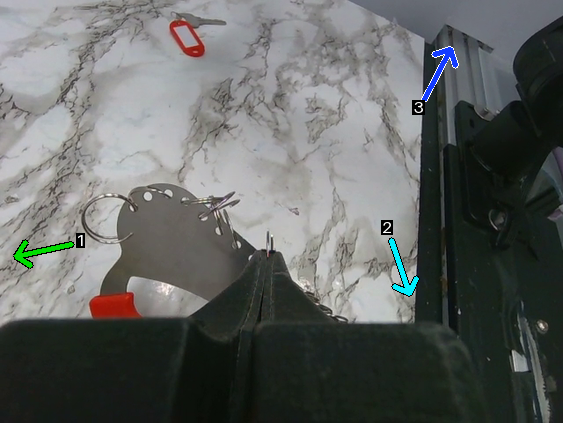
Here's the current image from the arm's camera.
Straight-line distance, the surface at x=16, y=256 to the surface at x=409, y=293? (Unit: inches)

Approximately 10.1 inches

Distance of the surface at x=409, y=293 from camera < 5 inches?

No

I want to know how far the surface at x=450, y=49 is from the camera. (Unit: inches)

Approximately 21.2 inches

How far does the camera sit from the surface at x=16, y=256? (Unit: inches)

Approximately 7.5 inches

